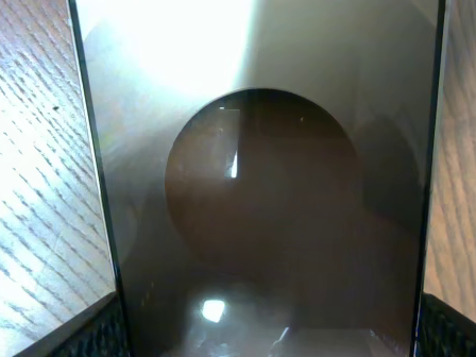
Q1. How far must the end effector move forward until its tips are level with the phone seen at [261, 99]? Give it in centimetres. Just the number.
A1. 1.0

